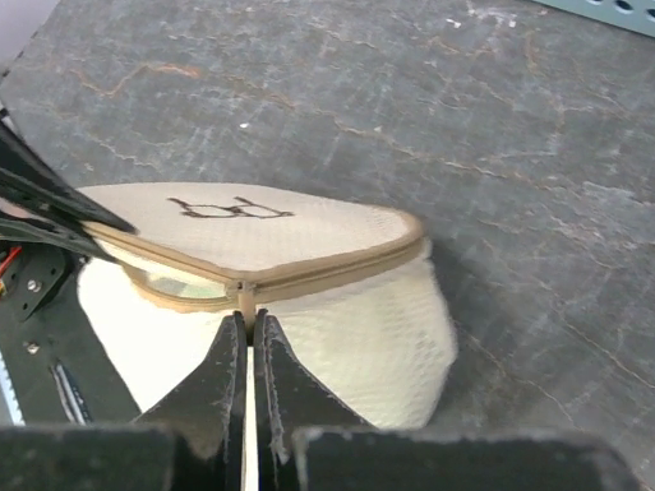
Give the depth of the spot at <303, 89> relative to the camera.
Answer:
approx. 378 mm
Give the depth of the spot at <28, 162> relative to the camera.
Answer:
approx. 162 mm
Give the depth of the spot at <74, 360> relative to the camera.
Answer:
approx. 394 mm
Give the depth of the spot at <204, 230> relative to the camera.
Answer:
approx. 208 mm
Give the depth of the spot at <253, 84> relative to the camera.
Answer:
approx. 402 mm
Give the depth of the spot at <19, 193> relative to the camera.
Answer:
approx. 168 mm
